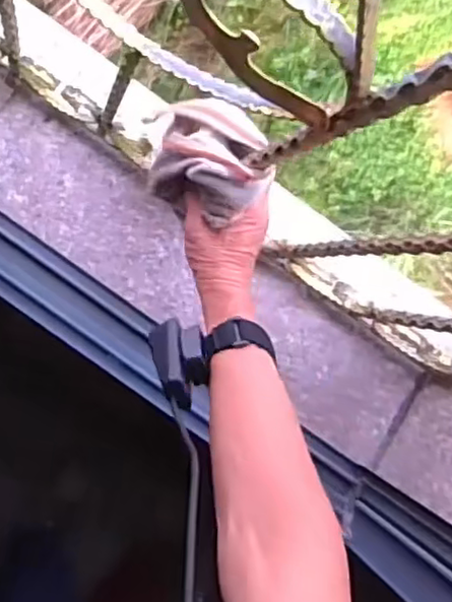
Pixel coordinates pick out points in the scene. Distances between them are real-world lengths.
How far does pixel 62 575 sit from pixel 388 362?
60.6 cm

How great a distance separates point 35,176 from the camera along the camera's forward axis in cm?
73.7

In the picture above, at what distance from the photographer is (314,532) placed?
43.3cm

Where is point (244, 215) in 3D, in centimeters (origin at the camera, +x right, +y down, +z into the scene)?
(1.4, -7.6, 56.8)

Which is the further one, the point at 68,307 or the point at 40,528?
the point at 40,528

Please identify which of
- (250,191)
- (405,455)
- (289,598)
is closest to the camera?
(289,598)

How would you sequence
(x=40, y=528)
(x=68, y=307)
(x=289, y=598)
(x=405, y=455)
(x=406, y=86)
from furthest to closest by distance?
(x=40, y=528)
(x=405, y=455)
(x=68, y=307)
(x=289, y=598)
(x=406, y=86)

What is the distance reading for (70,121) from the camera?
2.440 ft

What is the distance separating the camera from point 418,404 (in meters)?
0.863

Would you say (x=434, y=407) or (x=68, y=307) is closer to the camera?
(x=68, y=307)

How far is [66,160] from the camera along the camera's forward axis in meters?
0.747

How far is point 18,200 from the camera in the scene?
0.735 m

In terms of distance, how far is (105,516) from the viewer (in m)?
1.090

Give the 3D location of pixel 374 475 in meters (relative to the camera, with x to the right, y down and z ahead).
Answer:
(0.163, 0.192, 0.830)

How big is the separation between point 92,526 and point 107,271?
50.9 centimetres

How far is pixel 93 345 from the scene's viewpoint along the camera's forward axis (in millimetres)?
747

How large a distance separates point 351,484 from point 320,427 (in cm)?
6.8

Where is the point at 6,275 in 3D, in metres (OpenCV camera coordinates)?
(-0.247, -0.029, 0.710)

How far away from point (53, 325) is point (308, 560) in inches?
16.35

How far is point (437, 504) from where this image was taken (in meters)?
0.738

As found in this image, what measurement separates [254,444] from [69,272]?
1.161ft

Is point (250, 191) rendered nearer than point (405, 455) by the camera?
Yes

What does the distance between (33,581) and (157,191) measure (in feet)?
2.367
